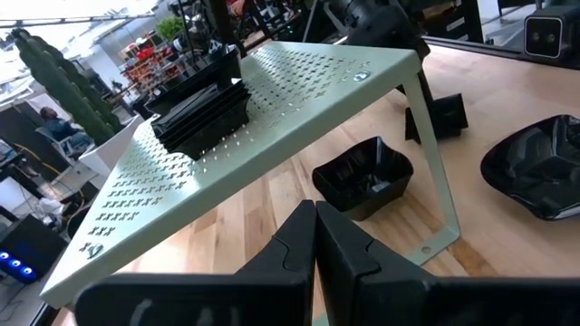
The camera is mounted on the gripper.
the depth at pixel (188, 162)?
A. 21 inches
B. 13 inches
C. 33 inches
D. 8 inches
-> D
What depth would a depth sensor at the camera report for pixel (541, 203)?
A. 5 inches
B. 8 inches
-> B
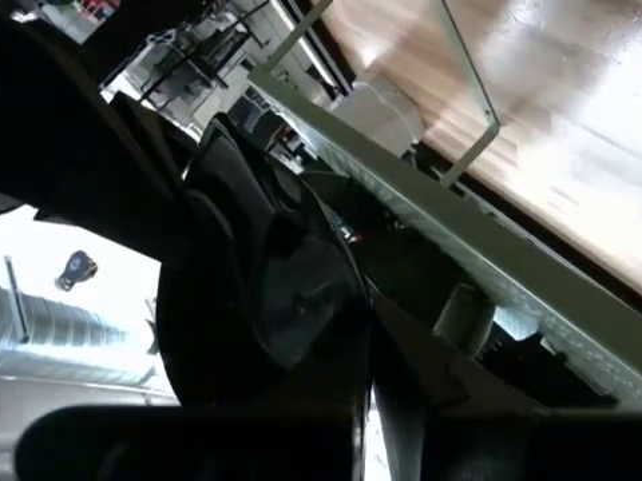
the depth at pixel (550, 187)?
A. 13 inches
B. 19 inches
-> B
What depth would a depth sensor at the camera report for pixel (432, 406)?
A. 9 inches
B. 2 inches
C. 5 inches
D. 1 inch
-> B
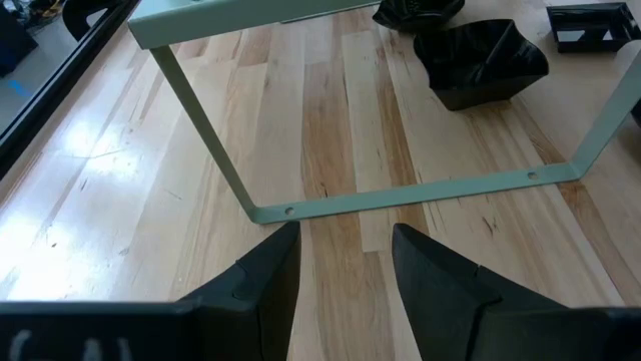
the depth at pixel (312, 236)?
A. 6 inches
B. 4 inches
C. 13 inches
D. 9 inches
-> D
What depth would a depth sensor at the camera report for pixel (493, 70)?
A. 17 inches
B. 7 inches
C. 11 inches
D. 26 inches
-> C
